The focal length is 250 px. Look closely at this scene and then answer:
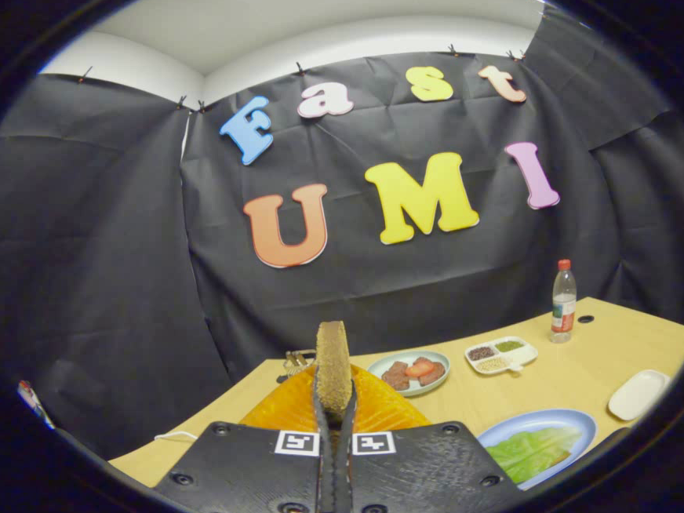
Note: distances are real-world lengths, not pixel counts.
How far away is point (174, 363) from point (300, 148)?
3.391 feet

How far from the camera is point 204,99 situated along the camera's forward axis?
0.98 m

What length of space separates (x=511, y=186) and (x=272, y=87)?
1157 millimetres

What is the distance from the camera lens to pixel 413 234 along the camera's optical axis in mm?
835

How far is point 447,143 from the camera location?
31.91 inches

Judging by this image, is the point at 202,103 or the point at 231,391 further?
the point at 202,103

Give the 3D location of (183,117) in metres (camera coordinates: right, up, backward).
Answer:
(-0.791, 0.787, -0.872)

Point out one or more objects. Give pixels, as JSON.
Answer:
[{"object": "blue plate", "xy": [576, 421]}]

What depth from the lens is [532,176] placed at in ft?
2.41

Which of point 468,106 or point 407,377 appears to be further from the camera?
point 468,106

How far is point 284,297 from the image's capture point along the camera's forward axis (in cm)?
86.0

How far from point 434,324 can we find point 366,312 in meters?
0.24

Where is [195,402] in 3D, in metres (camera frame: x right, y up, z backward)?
(-0.541, -0.623, -0.653)

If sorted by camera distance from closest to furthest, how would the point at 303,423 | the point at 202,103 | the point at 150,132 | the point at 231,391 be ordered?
the point at 303,423, the point at 231,391, the point at 150,132, the point at 202,103

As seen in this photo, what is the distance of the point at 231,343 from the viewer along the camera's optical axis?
846mm

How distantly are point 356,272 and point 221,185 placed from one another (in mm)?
656

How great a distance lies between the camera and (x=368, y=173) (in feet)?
2.83

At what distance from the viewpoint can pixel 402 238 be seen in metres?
0.84
